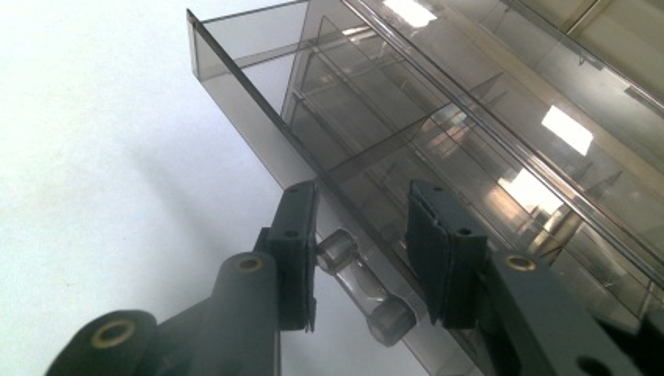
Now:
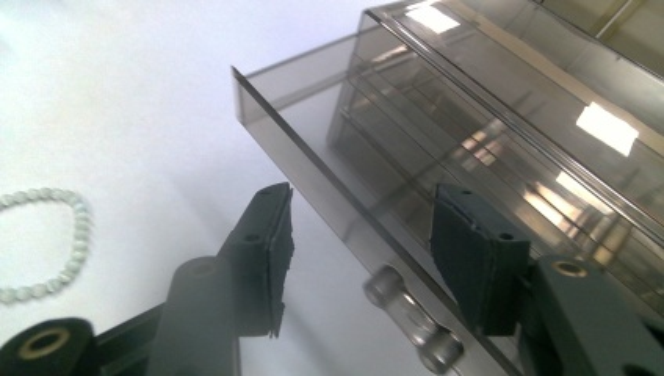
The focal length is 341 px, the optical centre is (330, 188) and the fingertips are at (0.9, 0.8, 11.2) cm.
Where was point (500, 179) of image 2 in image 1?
[460, 170]
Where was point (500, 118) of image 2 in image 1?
[464, 110]
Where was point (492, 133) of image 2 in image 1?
[455, 124]
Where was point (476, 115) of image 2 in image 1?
[440, 105]
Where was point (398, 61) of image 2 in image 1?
[353, 37]
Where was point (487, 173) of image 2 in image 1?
[446, 161]
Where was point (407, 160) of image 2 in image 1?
[365, 145]
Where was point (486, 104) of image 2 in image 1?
[452, 96]
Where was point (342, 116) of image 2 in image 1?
[294, 94]
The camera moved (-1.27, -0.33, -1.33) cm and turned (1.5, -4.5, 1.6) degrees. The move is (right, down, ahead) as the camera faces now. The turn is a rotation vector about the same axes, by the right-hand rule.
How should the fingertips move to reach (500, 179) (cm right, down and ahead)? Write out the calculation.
In image 1: (460, 170)
Lens distortion: small
With the camera's turn undone = (460, 170) rotated by (-1.5, 4.5, -1.6) degrees = (491, 174)
Shift in x = 491 - 500 = -9 px, too small to triangulate
Depth by eye: about 15.4 cm
Right of the camera = (x - centre x) * depth / focal length = (500 - 330) * 15.4 / 341 = 7.7 cm
Down from the camera = (y - centre y) * depth / focal length = (179 - 188) * 15.4 / 341 = -0.4 cm
Offset = (right, down, depth) - fingertips = (7.7, -0.4, 15.4) - (0.9, 0.8, 11.2) = (6.8, -1.2, 4.2) cm
Between the fingers? no
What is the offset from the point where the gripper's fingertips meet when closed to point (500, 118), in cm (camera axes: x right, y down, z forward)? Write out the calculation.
In image 1: (464, 110)
Lens distortion: small
With the camera's turn undone = (464, 110) rotated by (-1.5, 4.5, -1.6) degrees = (493, 113)
Shift in x = 493 - 500 = -7 px, too small to triangulate
Depth by eye: about 14.3 cm
Right of the camera = (x - centre x) * depth / focal length = (500 - 330) * 14.3 / 341 = 7.1 cm
Down from the camera = (y - centre y) * depth / focal length = (118 - 188) * 14.3 / 341 = -2.9 cm
Offset = (right, down, depth) - fingertips = (7.1, -2.9, 14.3) - (0.9, 0.8, 11.2) = (6.2, -3.7, 3.1) cm
Between the fingers? no
